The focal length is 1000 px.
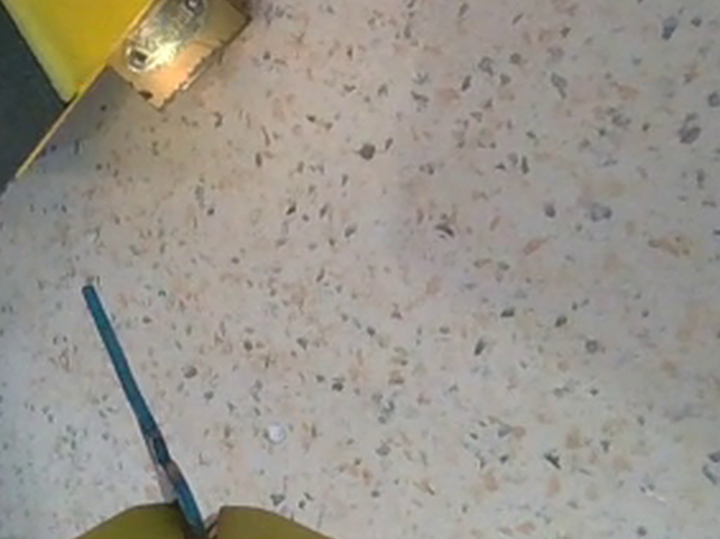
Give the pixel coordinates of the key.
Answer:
[141,427]

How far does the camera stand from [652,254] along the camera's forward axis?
162 mm

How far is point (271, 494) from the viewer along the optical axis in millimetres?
215

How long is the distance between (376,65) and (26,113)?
0.230 ft

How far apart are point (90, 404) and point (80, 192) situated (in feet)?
0.187

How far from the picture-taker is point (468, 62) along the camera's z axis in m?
0.184

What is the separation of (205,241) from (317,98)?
46 millimetres

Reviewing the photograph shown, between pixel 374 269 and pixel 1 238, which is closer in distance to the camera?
pixel 374 269

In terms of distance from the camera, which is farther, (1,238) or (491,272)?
(1,238)

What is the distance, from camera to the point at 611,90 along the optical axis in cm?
16.7

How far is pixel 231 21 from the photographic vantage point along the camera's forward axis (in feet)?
0.717

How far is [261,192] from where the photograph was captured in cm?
21.8

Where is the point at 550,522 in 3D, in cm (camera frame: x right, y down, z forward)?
(3.0, 4.1, 17.3)

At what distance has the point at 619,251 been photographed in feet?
0.544

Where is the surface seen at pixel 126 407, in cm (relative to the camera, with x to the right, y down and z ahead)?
(-5.9, 3.5, 24.9)

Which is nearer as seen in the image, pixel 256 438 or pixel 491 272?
pixel 491 272

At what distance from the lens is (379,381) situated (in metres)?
0.197

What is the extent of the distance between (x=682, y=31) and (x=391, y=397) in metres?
0.082
